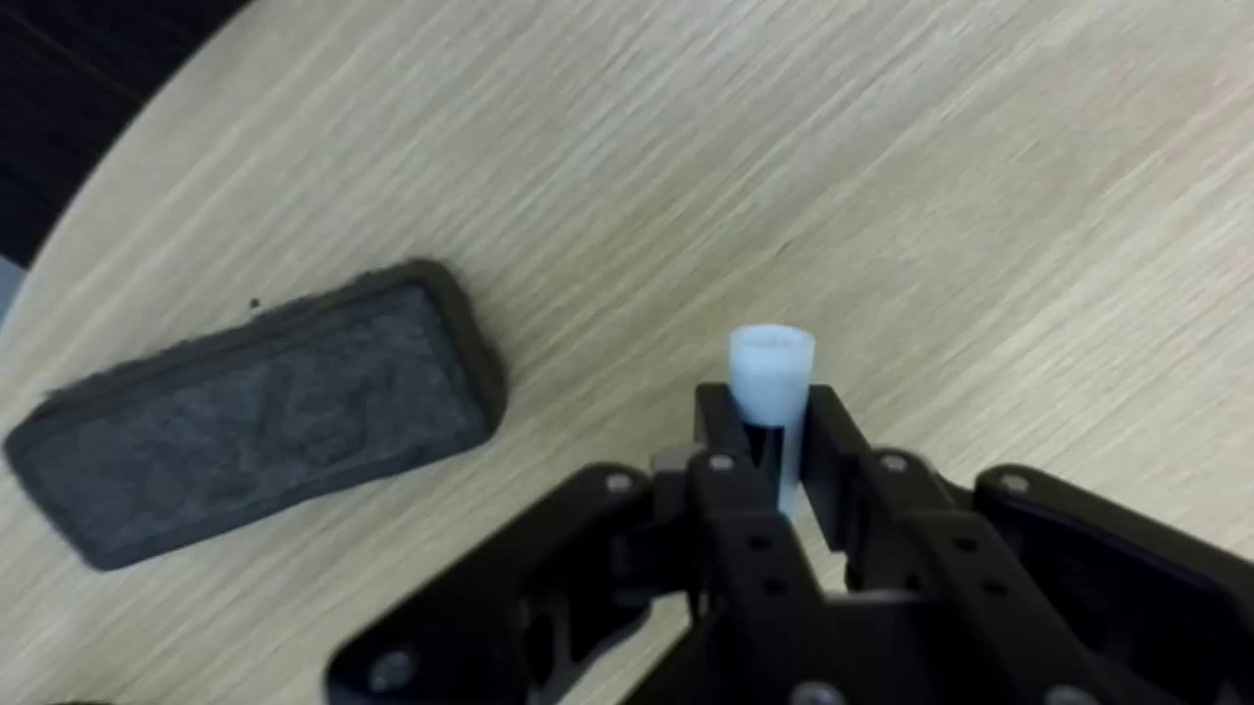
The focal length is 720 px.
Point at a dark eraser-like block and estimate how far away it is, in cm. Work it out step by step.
Position in the image: (256, 416)
Endpoints: (27, 494), (486, 338)
Apparent span = √((486 - 27)² + (494 - 338)²) = 485 px
Physical span ≈ 12.7 cm
Depth = focal length · physical span / apparent span = 720 · 12.7 / 485 = 18.9 cm
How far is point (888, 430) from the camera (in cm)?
23.0
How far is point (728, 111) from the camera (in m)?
0.192
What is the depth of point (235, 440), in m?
0.187
